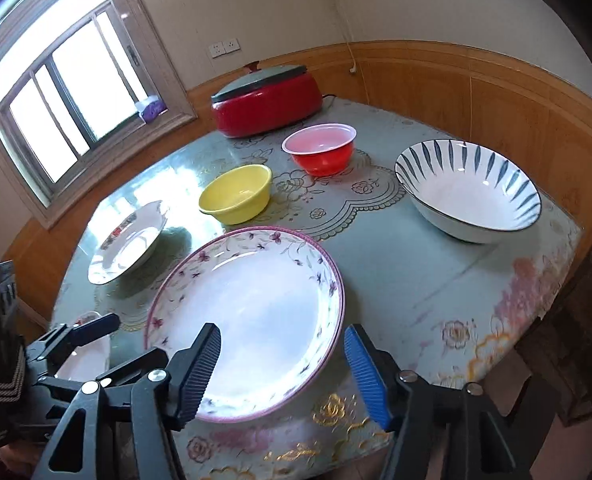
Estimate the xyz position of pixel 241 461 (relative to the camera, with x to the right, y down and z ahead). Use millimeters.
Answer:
(-40, 170, 129)

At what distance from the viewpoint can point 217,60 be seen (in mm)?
1078

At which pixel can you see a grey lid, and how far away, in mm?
(261, 81), 499 mm

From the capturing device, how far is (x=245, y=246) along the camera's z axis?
0.26m

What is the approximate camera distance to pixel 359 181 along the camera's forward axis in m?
0.34

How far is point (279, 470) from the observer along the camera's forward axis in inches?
4.73

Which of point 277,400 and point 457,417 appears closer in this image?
point 457,417

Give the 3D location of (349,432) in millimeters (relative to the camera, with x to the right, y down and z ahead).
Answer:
(41, 136, 133)

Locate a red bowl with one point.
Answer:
[321, 147]

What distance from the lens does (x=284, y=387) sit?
0.16 metres

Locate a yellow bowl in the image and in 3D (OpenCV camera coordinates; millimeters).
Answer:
[236, 193], at (-92, -73, 369)

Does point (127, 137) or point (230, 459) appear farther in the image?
point (127, 137)

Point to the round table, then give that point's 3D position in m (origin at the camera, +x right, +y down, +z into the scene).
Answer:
(427,286), at (0.122, 0.041, 0.201)

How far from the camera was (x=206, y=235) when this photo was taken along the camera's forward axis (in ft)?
1.14

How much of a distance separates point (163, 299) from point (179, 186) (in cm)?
36.7

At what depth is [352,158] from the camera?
39.2 centimetres

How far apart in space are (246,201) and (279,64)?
4.491 feet

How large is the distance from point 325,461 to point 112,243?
49.0 centimetres

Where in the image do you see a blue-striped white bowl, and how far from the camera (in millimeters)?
[467,189], 254 millimeters

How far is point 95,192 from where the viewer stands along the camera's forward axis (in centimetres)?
118.7

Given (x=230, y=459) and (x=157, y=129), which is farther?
(x=157, y=129)

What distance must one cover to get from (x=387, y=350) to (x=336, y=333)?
5.1cm
